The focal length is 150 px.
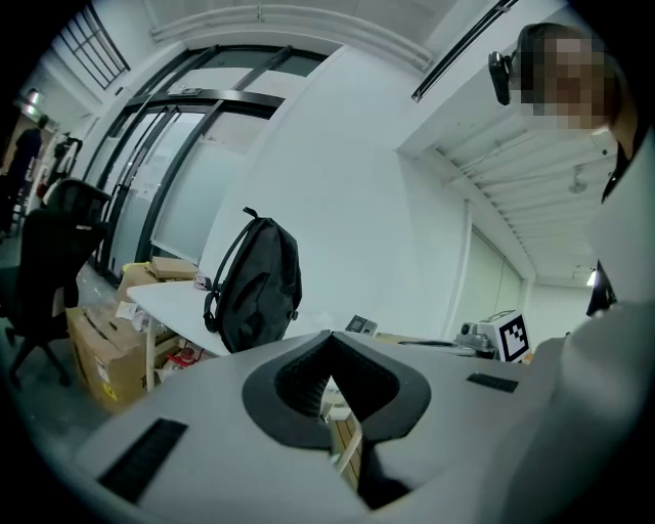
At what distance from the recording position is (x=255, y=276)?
0.43m

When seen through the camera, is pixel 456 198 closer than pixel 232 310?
No

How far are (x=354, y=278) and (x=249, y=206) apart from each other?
3.244 feet

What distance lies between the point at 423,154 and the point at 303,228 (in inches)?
59.18

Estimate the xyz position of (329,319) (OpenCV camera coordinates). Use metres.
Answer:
(-0.001, 0.376, 0.934)

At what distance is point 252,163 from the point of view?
3.388ft

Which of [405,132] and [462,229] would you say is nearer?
[405,132]

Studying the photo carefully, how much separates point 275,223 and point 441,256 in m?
1.67

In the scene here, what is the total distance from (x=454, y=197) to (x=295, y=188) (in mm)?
1854

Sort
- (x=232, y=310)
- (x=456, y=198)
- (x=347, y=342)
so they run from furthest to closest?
(x=456, y=198) > (x=232, y=310) > (x=347, y=342)

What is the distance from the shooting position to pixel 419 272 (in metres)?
1.36

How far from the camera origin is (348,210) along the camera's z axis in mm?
1213

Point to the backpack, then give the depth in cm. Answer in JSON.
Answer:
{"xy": [256, 281], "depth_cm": 42.2}

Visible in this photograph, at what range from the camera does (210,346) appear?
0.37 m

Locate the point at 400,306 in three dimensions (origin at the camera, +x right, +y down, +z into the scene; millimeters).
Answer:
(656, 427, 1315)

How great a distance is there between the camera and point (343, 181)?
3.945 feet

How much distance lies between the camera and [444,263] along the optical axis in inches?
57.12

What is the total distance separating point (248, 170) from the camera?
3.372 feet
